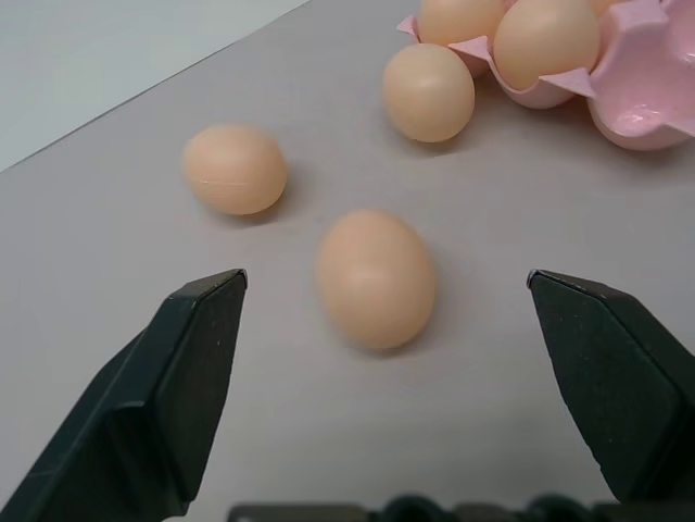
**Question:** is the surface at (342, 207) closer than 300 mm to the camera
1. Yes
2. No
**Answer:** 1.

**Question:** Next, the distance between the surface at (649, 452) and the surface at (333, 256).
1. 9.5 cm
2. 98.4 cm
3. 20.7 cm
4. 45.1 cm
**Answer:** 1.

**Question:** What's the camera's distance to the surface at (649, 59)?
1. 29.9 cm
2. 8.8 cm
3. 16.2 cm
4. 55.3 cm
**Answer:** 3.

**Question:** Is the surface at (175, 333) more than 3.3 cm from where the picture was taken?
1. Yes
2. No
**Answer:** 1.

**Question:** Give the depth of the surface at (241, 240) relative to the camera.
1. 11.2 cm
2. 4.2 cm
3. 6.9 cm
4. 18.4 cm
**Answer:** 4.

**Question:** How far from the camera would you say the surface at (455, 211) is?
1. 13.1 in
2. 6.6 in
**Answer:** 2.

